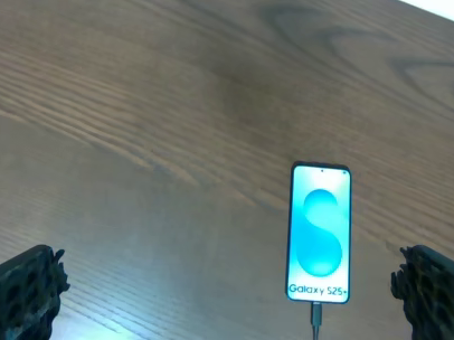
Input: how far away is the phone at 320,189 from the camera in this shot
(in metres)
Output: The range from the camera to the phone at 320,189 is 0.444 metres.
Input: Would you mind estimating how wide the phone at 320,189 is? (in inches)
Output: The estimated width of the phone at 320,189 is 2.9 inches.
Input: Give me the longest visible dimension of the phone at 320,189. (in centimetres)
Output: The span of the phone at 320,189 along its longest direction is 16.1 centimetres.
